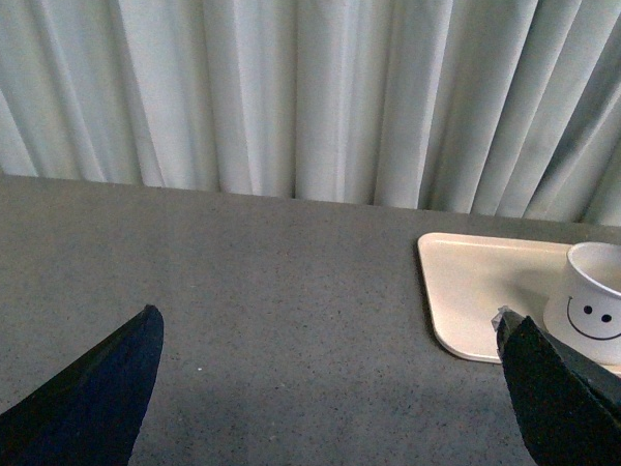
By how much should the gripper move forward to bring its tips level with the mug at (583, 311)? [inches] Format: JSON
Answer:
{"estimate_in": 8.8}
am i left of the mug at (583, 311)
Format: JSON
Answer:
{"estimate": true}
